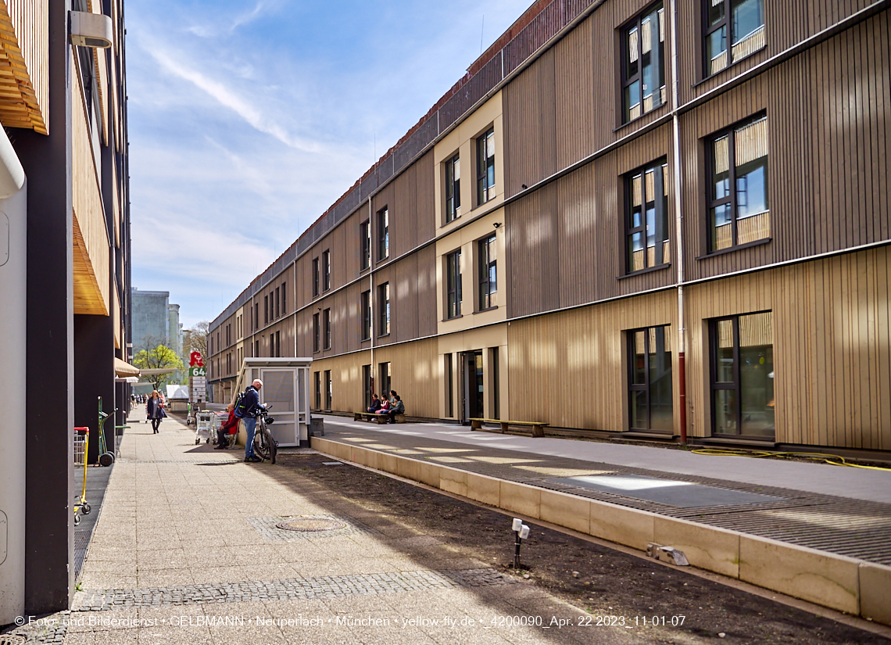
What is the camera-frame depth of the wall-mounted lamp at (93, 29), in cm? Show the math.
Opposite edges: (69, 29), (112, 29)
True span across the view ≈ 30.5 cm
Span in pixels = 112 − 69 = 43 px
Focal length ≈ 760 px
Distance = focal length × true span / span in pixels = 760 × 30.5 / 43 = 539.1 cm
